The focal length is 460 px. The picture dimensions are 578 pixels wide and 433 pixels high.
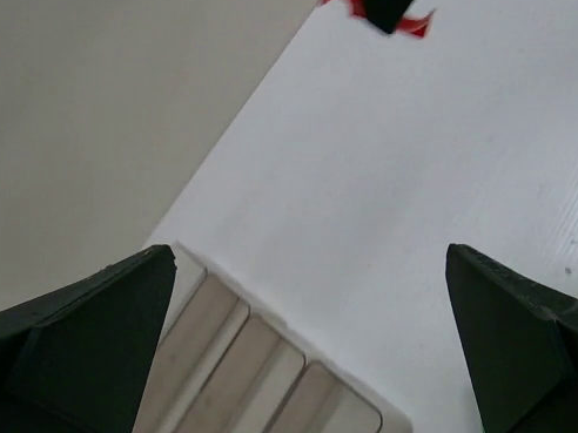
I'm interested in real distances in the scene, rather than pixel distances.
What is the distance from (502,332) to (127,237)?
2.001ft

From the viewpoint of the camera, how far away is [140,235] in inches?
25.94

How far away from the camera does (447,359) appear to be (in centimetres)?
36.2

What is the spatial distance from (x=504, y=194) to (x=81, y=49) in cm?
47.2

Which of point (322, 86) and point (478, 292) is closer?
point (478, 292)

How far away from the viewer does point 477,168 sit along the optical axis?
1.373 ft

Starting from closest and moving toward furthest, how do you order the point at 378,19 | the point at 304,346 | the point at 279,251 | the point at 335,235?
the point at 378,19 → the point at 304,346 → the point at 335,235 → the point at 279,251

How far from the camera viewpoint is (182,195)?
2.168 feet

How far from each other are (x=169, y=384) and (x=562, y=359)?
50.3 cm

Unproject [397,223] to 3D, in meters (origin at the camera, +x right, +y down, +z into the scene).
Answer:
(0.106, 0.007, 0.443)

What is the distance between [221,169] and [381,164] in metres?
0.243

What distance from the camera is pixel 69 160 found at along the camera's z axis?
0.562 metres

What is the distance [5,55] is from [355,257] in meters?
0.411

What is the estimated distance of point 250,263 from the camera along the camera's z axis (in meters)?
0.530

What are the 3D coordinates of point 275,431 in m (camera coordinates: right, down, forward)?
(-0.012, 0.194, 0.421)

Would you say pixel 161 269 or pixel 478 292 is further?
pixel 161 269

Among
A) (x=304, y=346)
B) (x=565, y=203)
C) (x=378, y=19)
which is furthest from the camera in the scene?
(x=304, y=346)

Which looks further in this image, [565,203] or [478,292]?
[565,203]

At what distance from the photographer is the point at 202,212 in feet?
2.031

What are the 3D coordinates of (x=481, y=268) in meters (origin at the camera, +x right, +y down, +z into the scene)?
(0.049, 0.013, 0.114)

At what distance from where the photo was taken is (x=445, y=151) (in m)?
0.446

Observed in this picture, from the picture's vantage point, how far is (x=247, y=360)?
1.550 feet

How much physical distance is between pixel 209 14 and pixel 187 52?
5.7 cm
